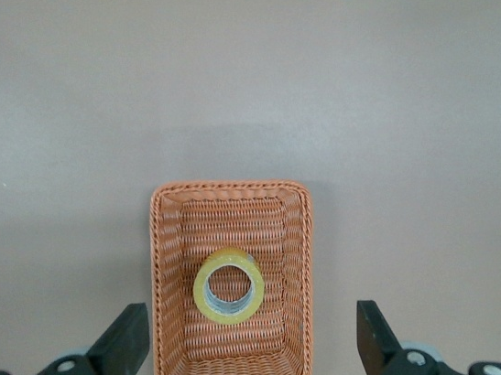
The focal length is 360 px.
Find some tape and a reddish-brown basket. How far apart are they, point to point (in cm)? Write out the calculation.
Tape: at (223, 312), depth ≈ 56.2 cm
Reddish-brown basket: at (260, 356), depth ≈ 60.9 cm
Offset across the image ≈ 11.0 cm
Depth offset = 60.9 - 56.2 = 4.7 cm
Straight-line distance = sqrt(offset across the image^2 + depth offset^2) = sqrt(11.0^2 + 4.7^2) = 12.0 cm
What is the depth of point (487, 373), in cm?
9.4
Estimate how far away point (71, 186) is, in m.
0.572
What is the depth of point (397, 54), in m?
0.609
